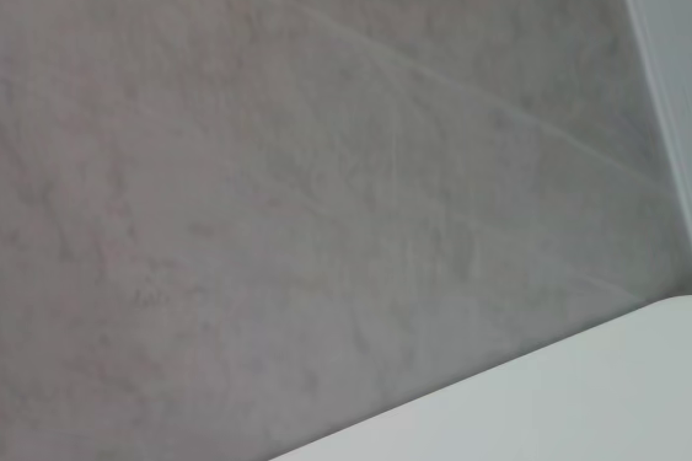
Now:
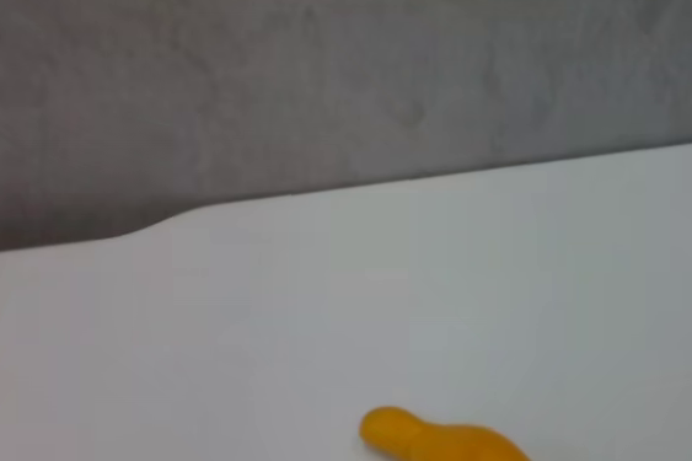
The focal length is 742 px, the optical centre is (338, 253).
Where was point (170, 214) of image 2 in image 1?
out of view
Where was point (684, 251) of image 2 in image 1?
[546, 443]
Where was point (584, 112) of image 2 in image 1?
[444, 347]
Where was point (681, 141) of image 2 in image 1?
[529, 350]
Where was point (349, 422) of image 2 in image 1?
out of view
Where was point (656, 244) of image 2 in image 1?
[524, 442]
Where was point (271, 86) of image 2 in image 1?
[190, 392]
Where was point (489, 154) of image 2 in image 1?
[383, 399]
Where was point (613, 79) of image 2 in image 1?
[457, 317]
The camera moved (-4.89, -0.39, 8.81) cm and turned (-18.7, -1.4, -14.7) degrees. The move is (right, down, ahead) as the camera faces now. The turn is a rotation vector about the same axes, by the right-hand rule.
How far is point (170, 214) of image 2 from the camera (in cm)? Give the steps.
Match in image 1: out of view, so can't triangulate
Depth by eye ≈ 46.3 cm
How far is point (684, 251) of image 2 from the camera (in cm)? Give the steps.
Match in image 1: (546, 443)
Lens distortion: small
With the camera's turn undone = (546, 443) rotated by (18.7, 1.4, 14.7) degrees = (534, 247)
Shift in x = 534 - 684 = -150 px
Pixels from centre = 534 - 338 = 196 px
Depth = (focal length * move right - pixels from centre * move ahead) / shift = (742 * (-4.89) - 196 * 8.81) / (-150) = (-3628.38 - 1726.76) / (-150) = -5355.14 / (-150) = 35.7 cm
